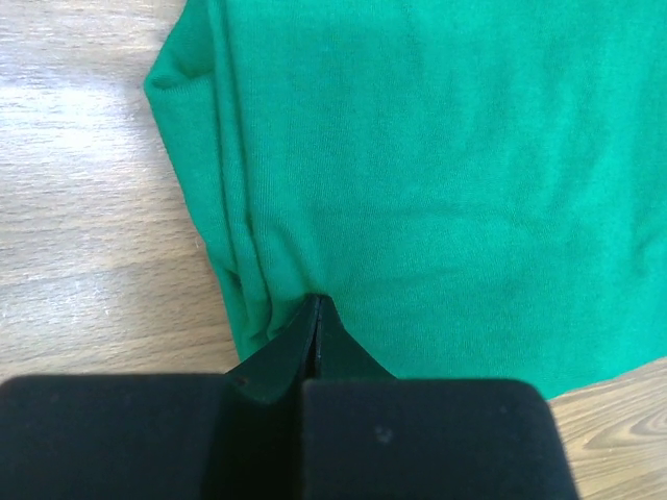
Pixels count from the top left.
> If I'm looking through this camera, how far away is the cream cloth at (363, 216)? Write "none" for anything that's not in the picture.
none
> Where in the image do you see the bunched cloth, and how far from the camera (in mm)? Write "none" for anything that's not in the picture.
(438, 167), 154 millimeters
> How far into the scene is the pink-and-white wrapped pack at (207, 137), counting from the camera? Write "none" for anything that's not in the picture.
none
